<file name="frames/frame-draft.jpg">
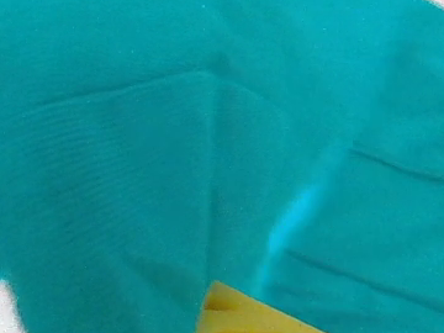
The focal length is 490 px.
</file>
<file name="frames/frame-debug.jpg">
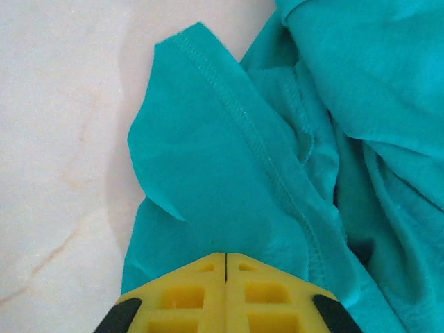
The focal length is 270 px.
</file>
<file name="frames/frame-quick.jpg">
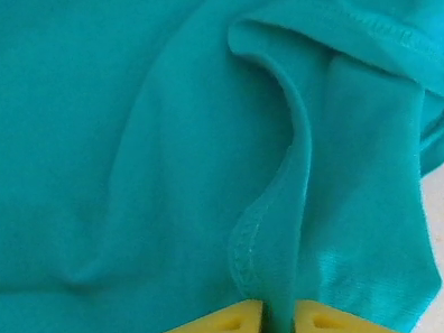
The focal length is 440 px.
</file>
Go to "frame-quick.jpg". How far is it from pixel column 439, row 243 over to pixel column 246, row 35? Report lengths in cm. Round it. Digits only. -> 13
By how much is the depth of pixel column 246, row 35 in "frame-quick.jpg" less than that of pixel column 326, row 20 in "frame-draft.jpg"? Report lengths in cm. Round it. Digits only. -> 7
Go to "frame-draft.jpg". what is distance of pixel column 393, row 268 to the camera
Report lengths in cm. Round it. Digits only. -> 23
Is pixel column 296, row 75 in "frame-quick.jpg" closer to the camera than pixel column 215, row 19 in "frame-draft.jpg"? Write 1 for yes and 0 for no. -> 1
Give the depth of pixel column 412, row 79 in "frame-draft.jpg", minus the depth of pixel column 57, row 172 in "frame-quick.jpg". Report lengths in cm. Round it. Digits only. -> 8
